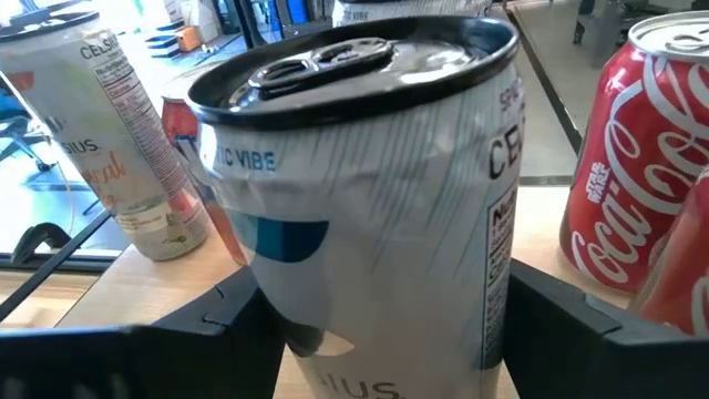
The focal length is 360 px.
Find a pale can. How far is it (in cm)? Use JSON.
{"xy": [111, 144], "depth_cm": 19.9}
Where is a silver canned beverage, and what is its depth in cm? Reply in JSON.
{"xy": [366, 200], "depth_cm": 5.3}
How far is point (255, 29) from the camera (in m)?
3.580
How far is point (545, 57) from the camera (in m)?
3.039
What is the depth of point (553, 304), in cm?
7.2
